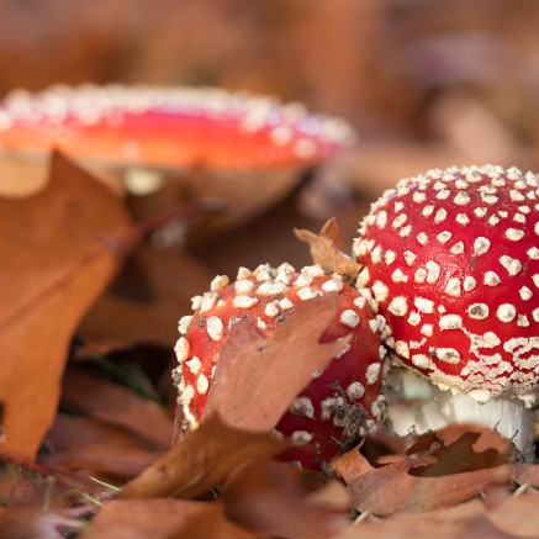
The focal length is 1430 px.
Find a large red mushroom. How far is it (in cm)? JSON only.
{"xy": [480, 296], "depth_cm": 29.9}
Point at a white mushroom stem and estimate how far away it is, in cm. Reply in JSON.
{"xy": [452, 410], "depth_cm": 32.6}
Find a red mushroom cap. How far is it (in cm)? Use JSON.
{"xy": [164, 126], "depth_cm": 46.1}
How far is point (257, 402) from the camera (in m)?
0.284
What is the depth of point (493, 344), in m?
0.300
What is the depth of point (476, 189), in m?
0.307
